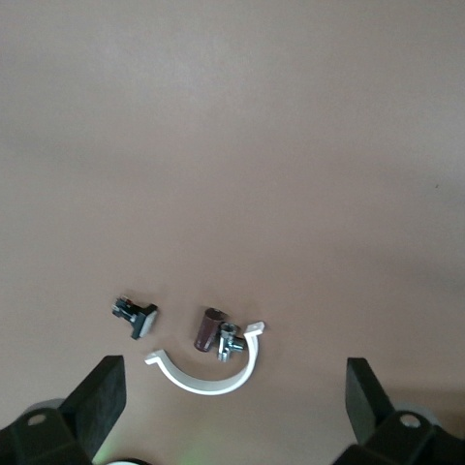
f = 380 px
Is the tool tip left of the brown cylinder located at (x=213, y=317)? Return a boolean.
false

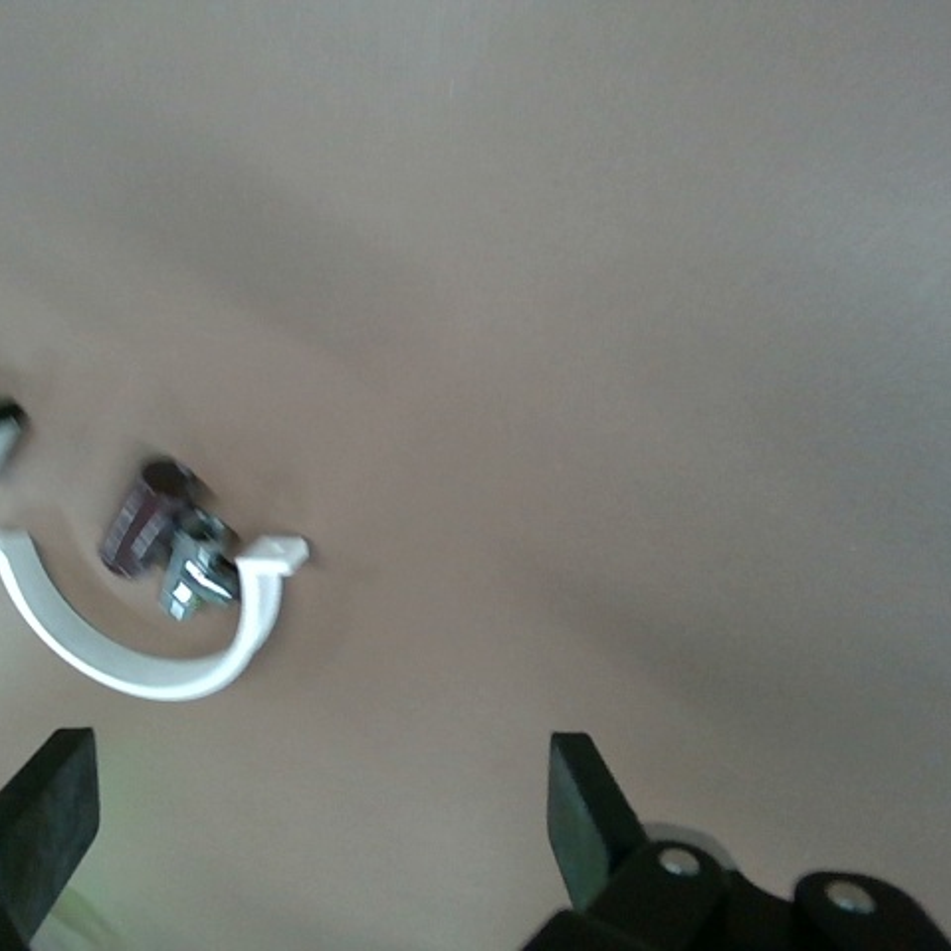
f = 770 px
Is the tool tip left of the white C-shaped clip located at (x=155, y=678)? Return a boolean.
false

